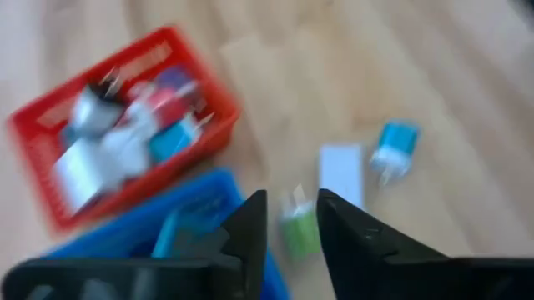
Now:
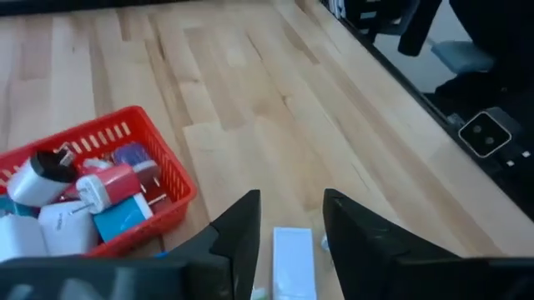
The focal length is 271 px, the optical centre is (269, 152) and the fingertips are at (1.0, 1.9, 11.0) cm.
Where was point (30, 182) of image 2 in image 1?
[88, 111]
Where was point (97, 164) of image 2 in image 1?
[144, 89]
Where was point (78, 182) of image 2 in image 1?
[129, 110]
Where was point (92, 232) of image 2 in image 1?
[149, 155]
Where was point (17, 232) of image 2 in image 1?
[86, 160]
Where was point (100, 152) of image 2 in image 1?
[147, 75]
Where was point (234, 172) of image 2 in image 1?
[277, 90]
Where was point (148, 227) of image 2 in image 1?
[198, 150]
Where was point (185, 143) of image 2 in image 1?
[226, 61]
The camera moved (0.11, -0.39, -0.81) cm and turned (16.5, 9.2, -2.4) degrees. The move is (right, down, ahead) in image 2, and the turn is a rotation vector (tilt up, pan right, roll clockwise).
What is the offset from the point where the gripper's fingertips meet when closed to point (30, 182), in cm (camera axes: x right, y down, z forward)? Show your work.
Match in image 1: (88, 111)
Lens distortion: small, but the point shifts too little to triangulate reliably
Estimated depth ≈ 19.7 cm
Right of the camera ≈ -17.6 cm
Down from the camera ≈ 2.2 cm
Offset = (right, down, depth) - fingertips = (-17.6, 2.2, 19.7) - (1.0, 1.9, 11.0) = (-18.6, 0.3, 8.7) cm
Between the fingers? no
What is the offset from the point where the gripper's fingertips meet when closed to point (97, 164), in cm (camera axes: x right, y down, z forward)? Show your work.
Match in image 1: (144, 89)
Lens distortion: small
With the camera's turn undone = (144, 89) rotated by (-16.5, -9.2, 2.4) degrees = (92, 160)
Parallax in x = 92 - 97 = -5 px, too small to triangulate
Estimated depth ≈ 22.4 cm
Right of the camera ≈ -14.4 cm
Down from the camera ≈ 1.0 cm
Offset = (right, down, depth) - fingertips = (-14.4, 1.0, 22.4) - (1.0, 1.9, 11.0) = (-15.4, -0.9, 11.4) cm
Between the fingers? no
